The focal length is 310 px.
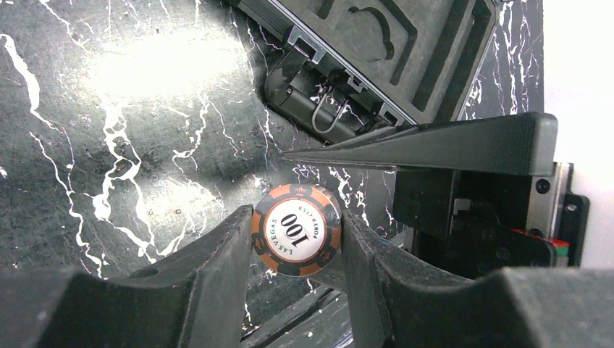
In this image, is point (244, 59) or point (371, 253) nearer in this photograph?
point (371, 253)

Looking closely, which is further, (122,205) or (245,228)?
(122,205)

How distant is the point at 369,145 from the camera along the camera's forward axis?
15.3cm

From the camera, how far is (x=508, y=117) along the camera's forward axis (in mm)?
115

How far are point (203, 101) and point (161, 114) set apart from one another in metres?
0.04

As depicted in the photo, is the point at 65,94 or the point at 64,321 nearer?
the point at 64,321

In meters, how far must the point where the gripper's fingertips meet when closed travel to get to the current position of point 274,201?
0.02

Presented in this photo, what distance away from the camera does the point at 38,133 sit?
21.8cm

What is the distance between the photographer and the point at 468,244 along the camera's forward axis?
0.15 m

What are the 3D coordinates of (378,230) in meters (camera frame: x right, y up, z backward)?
(0.103, -0.071, -0.417)

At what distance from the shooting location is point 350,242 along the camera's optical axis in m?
0.11

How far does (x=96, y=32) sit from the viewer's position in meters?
0.23

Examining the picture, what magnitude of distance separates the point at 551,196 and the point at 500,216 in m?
0.03

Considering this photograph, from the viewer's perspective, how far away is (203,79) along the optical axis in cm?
27.2

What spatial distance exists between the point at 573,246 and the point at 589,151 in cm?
64.7

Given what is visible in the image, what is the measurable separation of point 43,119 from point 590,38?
2.536 ft

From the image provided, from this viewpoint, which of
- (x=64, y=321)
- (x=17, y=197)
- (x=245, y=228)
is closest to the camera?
(x=64, y=321)

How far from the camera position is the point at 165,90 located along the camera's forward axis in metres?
0.26

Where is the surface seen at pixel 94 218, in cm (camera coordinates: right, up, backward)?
(-16.3, -3.3, -24.4)

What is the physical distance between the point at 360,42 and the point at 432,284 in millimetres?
300

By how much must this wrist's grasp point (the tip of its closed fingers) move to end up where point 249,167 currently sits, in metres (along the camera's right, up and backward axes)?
(-0.048, 0.027, -0.158)

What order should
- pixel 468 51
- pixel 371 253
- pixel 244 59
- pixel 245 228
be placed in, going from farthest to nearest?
pixel 468 51 > pixel 244 59 > pixel 245 228 > pixel 371 253

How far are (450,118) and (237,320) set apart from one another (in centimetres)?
36.5

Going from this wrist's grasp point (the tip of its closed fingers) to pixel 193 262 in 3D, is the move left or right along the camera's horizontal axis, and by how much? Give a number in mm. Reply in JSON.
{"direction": "left", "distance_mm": 26}

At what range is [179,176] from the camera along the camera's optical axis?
0.896 ft

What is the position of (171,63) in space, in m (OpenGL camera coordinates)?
(-0.107, 0.094, -0.257)

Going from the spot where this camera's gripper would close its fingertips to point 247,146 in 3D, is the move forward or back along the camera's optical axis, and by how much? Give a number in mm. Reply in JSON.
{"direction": "forward", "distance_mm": 153}
